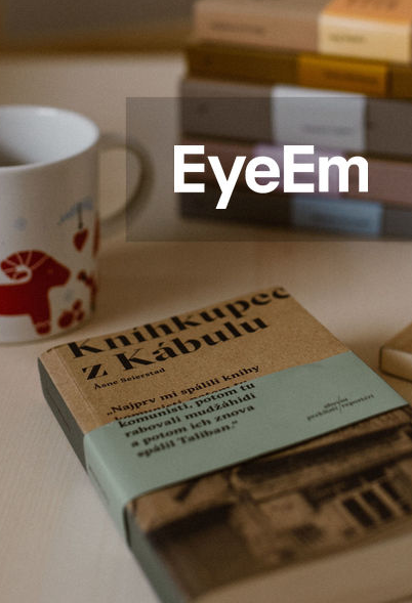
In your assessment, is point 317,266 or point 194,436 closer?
point 194,436

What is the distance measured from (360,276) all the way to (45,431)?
219 mm

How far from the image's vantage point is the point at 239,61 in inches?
26.9

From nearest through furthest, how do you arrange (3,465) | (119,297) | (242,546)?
(242,546), (3,465), (119,297)

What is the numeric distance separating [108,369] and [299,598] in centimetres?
15

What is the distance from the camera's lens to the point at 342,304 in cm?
61

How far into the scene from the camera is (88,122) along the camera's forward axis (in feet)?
1.95

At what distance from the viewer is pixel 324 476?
0.43 m

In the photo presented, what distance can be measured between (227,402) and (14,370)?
14 cm

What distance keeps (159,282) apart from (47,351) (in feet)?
0.45

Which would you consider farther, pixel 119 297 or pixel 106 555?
pixel 119 297

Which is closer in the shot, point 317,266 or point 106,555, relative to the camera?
point 106,555

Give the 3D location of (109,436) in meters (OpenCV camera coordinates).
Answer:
(-0.04, 0.05, 0.46)

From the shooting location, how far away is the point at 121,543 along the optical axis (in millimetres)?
450

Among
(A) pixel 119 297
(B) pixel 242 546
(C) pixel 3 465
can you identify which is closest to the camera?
(B) pixel 242 546

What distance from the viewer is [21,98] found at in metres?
0.92

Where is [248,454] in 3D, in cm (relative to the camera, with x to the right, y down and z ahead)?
(2, 6, 44)

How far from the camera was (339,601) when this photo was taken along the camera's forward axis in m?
0.40

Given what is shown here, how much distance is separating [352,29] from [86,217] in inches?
8.3

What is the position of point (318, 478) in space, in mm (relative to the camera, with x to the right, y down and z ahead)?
(43, 67, 427)

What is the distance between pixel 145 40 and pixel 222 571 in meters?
0.86

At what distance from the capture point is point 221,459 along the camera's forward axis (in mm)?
440

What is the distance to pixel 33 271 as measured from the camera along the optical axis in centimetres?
56
